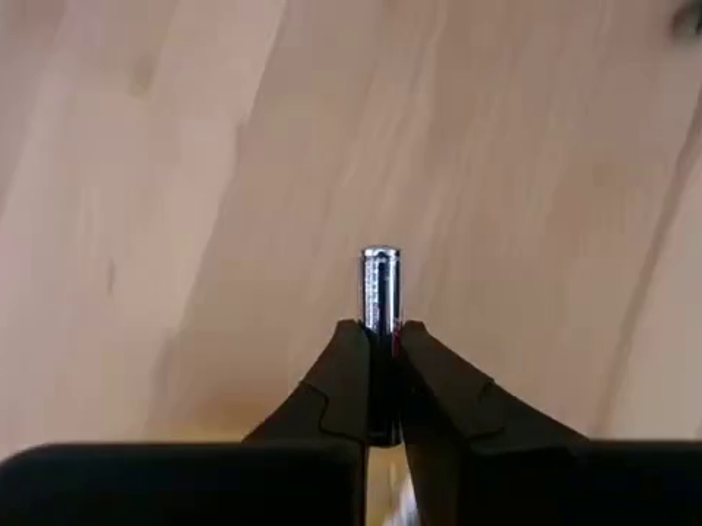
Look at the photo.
<question>Please give distance of the spot at (364,161) from the small silver battery at (378,292). Roughly is fine.</question>
<answer>117 mm.</answer>
<question>Based on this photo, what's the distance between the spot at (223,24) and the spot at (146,259)? Roughly is fine.</question>
<answer>107 mm.</answer>
<question>Give the depth of the spot at (364,161) relative to the camera. Roughly is fine.</question>
<answer>205 mm.</answer>
<question>Need depth of the small silver battery at (378,292) from the camera. Roughly is fine.</question>
<answer>98 mm.</answer>
<question>distance the spot at (569,360) and the spot at (106,241)
Roughly is fine.</question>
<answer>208 mm.</answer>
<question>Guess how far the spot at (464,21) is from the lens. Roughly is fine.</question>
<answer>205 mm.</answer>
<question>Give me the depth of the spot at (146,259). Roughly is fine.</question>
<answer>202 mm.</answer>
